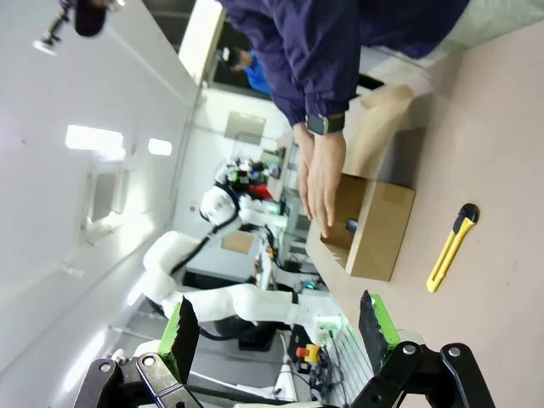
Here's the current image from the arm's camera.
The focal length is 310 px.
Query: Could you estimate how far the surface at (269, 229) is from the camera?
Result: ~2.74 m
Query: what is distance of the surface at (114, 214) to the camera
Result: ~3.29 m
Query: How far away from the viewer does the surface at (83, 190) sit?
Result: ~2.49 m
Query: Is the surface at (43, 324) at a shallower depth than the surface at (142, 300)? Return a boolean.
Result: true
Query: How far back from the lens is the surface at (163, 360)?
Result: ~0.10 m
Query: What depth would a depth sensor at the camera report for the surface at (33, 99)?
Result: ~1.52 m
